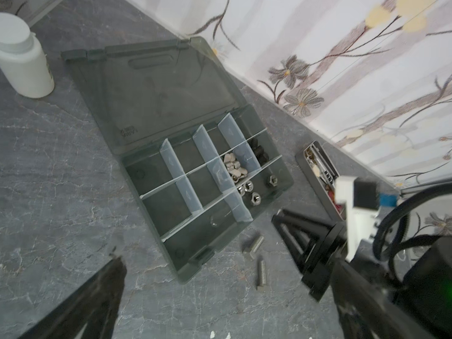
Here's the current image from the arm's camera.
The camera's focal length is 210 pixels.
With +z pointing forward from the camera, does the silver screw seen at (250,250) have the lesser z coordinate compared with the white bottle seen at (14,46)? no
A stop to keep the white bottle seen at (14,46) from being shoved away by the gripper should go on which side of the white bottle seen at (14,46), right or left, in the camera's view? left
Which is horizontally closer to the image's left edge, the silver screw seen at (250,250) or the white bottle seen at (14,46)? the white bottle
